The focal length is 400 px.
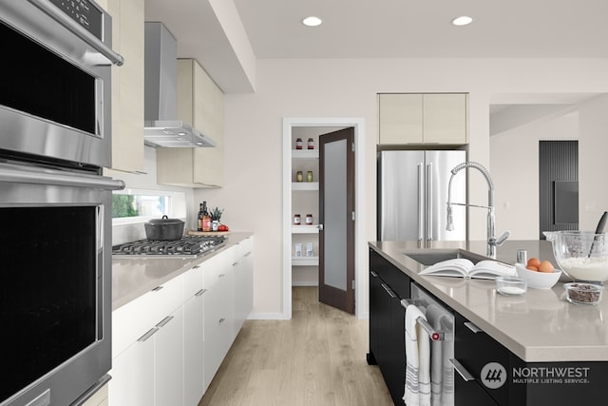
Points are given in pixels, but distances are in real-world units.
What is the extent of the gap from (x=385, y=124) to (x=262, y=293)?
2.18 meters

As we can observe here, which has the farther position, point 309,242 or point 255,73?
point 309,242

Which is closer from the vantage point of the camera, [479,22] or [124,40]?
[124,40]

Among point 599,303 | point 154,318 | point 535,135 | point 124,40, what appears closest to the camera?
point 599,303

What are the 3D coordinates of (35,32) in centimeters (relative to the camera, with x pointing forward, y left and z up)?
(72, 49, 31)

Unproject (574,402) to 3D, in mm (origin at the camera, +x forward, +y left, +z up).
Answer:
(809, -552, -408)

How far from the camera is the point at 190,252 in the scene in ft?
6.98

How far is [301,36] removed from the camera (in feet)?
11.9

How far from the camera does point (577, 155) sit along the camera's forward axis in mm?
7273

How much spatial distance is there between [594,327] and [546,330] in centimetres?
12

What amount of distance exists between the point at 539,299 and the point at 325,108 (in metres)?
3.28

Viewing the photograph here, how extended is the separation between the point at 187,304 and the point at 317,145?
12.8 feet

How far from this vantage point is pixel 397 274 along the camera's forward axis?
1.99m

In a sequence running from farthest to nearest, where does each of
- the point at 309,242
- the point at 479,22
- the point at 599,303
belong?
the point at 309,242
the point at 479,22
the point at 599,303

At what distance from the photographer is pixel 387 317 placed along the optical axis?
7.29 ft

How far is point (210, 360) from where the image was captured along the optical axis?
2328mm

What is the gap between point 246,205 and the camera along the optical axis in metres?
4.15

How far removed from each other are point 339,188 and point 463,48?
1.88 metres

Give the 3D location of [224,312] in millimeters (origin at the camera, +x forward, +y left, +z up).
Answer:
(2697, 541, -745)

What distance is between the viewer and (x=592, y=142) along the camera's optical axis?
4469 mm

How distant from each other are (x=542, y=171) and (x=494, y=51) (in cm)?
428

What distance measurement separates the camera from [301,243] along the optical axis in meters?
5.55

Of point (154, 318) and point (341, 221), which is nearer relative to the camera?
point (154, 318)
